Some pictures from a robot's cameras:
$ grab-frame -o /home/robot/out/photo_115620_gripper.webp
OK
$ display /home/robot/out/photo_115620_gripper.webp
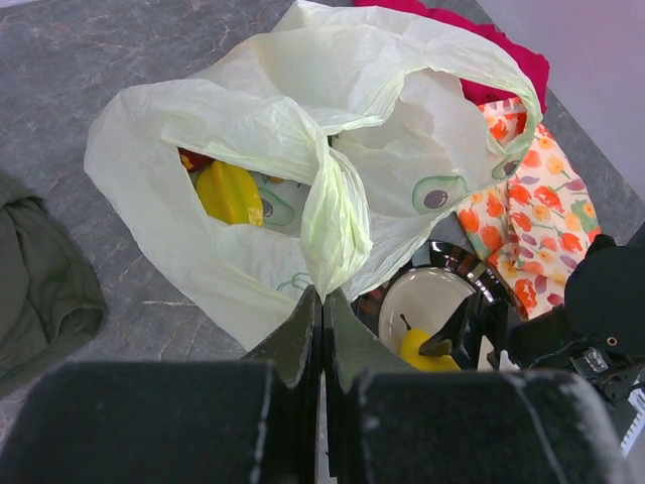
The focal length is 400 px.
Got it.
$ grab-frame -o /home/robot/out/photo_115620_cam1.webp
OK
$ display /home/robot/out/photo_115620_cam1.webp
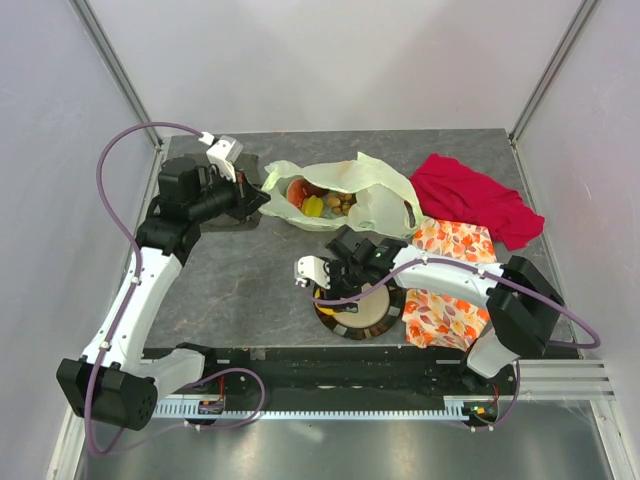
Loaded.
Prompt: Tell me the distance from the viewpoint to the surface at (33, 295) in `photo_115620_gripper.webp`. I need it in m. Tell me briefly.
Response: The estimated depth of the surface at (33, 295) in `photo_115620_gripper.webp` from the camera is 0.336 m.

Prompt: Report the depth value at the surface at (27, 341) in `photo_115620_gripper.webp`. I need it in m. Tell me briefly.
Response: The z-distance from the camera to the surface at (27, 341) in `photo_115620_gripper.webp` is 0.330 m.

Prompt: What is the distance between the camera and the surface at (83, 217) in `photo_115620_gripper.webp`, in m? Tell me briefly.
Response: Seen from the camera, the surface at (83, 217) in `photo_115620_gripper.webp` lies at a depth of 0.391 m.

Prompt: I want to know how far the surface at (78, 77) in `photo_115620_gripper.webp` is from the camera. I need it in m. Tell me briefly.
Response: From where the picture was taken, the surface at (78, 77) in `photo_115620_gripper.webp` is about 0.437 m away.

